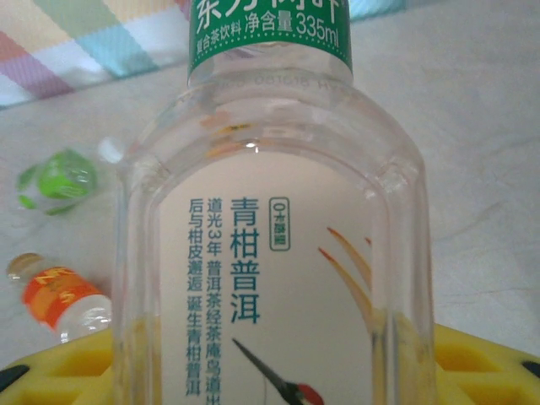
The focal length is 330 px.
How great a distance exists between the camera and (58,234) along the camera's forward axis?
1.450 ft

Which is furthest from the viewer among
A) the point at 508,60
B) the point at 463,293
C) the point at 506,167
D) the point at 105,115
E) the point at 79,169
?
the point at 105,115

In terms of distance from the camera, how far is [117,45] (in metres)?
0.469

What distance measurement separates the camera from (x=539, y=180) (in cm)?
27.1

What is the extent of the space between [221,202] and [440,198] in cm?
28.3

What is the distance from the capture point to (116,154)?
41.4 centimetres

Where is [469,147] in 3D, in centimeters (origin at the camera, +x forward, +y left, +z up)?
(29.9, -18.5, 5.1)

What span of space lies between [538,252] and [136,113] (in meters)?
0.487

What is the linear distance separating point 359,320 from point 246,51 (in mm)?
64

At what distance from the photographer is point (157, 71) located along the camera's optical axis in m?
0.497

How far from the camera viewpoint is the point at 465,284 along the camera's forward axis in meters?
0.262

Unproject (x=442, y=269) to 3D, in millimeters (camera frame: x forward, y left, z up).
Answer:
(271, -146, -54)

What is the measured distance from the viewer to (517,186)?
0.275m

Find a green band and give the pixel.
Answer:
(268,29)

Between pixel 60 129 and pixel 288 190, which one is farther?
pixel 60 129

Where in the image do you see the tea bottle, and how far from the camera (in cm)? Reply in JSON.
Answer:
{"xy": [270, 253], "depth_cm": 5.9}

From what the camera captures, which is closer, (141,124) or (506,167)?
(506,167)

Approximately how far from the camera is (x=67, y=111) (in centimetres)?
54.1

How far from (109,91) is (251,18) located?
0.522 m
